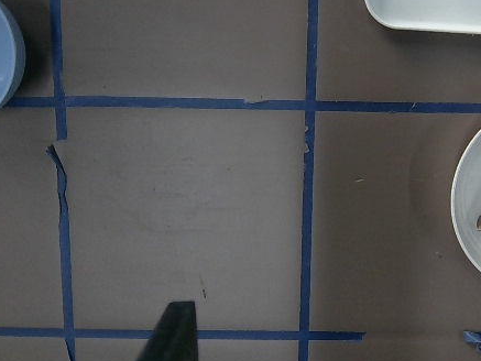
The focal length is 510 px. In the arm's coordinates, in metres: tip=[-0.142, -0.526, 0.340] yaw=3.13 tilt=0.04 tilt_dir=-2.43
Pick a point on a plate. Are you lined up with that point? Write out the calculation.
Plate: at (476, 184)
Where the gripper would land: (312, 159)
Gap right in the image ~ 0.159 m
Gap up in the image ~ -0.028 m
Image right, in the arm's axes = (cos(yaw), sin(yaw)) = (cos(3.13), sin(3.13)) = (-1.000, 0.012)
Image up, in the arm's axes = (-sin(yaw), cos(yaw)) = (-0.012, -1.000)
Move = gap right * image right + gap up * image up = 0.159 * (-1.000, 0.012) + (-0.028) * (-0.012, -1.000) = (-0.159, 0.030) m
Goal = tip + move = (-0.142, -0.526) + (-0.159, 0.030) = (-0.301, -0.496) m
Distance to move = sqrt((-0.159)**2 + 0.030**2) = 0.162 m
Lined up (within 0.02 m)? 0.162 >= 0.02, so no
